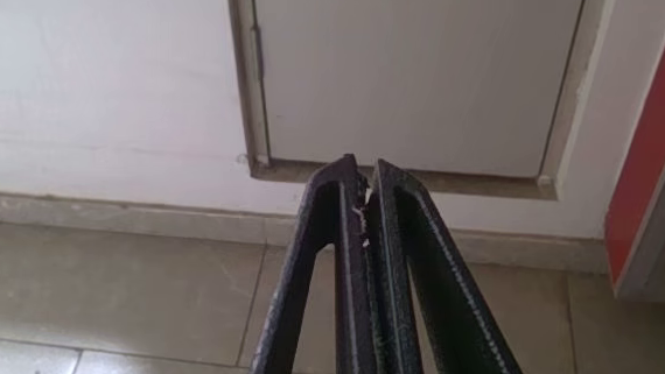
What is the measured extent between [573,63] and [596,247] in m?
0.40

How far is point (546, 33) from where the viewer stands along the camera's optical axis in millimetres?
1210

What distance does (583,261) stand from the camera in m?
1.49

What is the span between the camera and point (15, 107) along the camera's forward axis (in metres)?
1.40

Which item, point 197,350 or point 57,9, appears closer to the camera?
point 57,9

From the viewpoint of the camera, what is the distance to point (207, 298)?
147.2cm

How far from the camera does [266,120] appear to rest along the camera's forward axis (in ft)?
4.60

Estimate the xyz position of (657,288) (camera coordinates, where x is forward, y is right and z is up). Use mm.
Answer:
(1264, 528, -166)

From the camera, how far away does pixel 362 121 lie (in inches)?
54.09

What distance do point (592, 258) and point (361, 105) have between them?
54.1 cm

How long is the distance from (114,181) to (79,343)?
1.063 ft

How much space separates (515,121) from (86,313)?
86.9 cm

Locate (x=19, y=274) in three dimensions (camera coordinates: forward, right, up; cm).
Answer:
(151.1, -63.2, -17.6)

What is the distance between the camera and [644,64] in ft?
3.88

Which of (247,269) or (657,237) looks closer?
(657,237)

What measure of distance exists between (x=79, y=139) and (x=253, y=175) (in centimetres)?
33.8

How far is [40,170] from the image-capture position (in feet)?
4.96

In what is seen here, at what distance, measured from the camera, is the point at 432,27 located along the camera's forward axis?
1227 millimetres

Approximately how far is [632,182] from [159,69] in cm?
80.1

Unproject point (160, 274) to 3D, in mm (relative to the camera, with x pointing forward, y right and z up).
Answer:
(1514, -344, -175)
